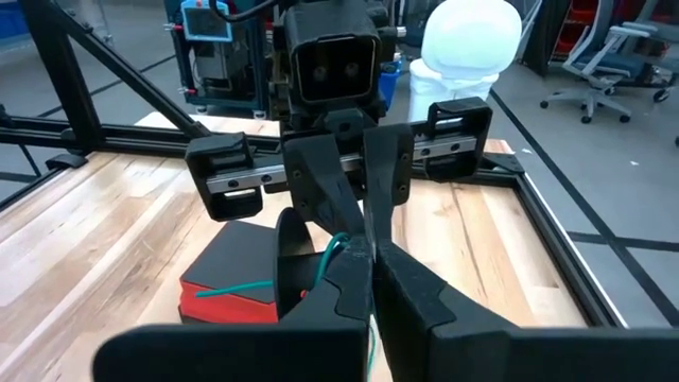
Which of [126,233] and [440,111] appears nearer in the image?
[440,111]

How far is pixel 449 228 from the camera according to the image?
1.526ft

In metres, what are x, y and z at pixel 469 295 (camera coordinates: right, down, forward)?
(0.140, 0.112, 0.373)

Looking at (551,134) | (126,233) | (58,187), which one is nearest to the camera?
(126,233)

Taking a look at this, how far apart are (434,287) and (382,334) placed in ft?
0.088

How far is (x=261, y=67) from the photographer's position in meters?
2.321

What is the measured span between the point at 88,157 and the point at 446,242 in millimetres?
593

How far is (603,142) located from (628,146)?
0.159 meters

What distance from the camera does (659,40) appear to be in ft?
8.653

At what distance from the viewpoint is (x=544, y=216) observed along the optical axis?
18.32 inches

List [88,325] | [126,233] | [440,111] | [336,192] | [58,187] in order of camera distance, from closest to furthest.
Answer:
[336,192] → [440,111] → [88,325] → [126,233] → [58,187]

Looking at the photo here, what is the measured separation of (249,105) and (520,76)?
312.3cm

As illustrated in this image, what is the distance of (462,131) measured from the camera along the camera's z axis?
221 millimetres

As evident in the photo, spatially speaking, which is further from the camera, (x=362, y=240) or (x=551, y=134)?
(x=551, y=134)

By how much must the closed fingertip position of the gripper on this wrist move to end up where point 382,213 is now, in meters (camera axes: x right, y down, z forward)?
(0.010, -0.008, 0.059)

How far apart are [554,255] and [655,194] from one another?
2.167 m

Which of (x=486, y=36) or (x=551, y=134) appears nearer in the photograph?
(x=486, y=36)

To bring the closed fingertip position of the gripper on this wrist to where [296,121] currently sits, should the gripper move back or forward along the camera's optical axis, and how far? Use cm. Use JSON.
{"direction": "forward", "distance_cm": 10.0}

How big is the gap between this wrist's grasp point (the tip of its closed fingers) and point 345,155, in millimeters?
113

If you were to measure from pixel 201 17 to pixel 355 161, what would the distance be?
2310 millimetres

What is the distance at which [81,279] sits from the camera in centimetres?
36.8

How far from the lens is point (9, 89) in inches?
105.28

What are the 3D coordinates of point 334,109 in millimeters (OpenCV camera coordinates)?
(-4, -51, 212)

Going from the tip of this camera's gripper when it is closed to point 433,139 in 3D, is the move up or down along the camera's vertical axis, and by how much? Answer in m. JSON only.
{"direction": "up", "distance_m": 0.052}

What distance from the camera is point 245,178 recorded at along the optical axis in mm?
206

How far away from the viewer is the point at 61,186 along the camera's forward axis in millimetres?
508

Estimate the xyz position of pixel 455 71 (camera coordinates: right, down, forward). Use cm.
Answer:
(54.8, -57.9, 163.7)
